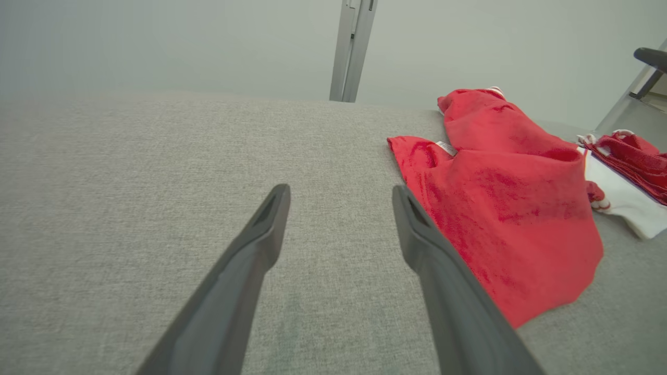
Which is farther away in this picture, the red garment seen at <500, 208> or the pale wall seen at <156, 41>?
Comparing the pale wall seen at <156, 41> and the red garment seen at <500, 208>, the more distant object is the pale wall.
